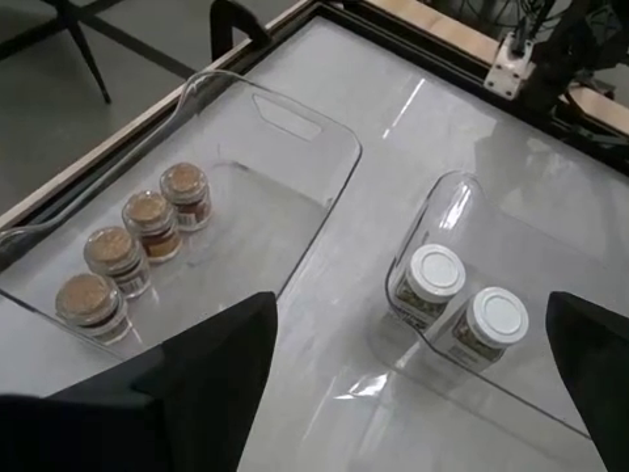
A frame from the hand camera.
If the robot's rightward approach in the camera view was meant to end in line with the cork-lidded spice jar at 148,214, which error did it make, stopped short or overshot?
Overshot.
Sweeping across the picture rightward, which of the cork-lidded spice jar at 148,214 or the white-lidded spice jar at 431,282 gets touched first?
The cork-lidded spice jar.
